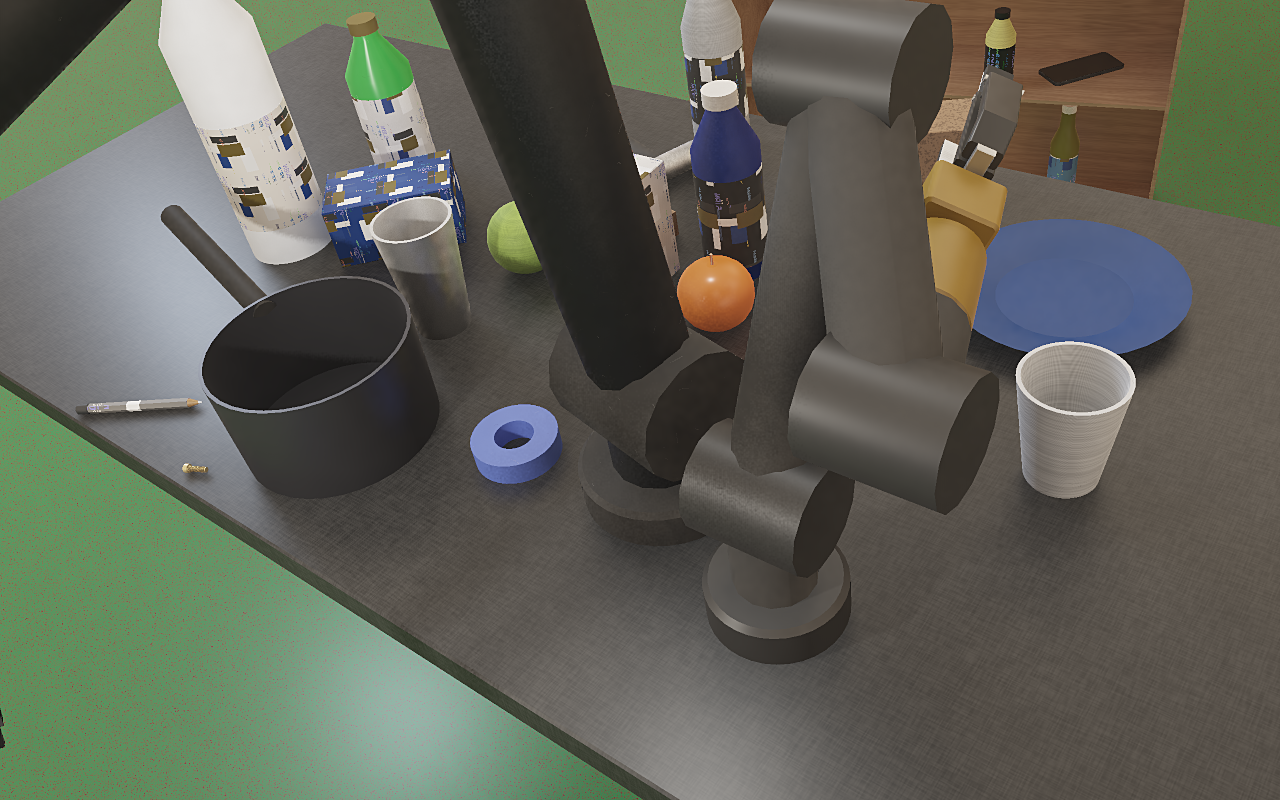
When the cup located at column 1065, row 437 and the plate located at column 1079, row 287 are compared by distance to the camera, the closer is the cup.
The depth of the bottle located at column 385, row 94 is forty-five inches.
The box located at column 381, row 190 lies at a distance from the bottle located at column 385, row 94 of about five inches.
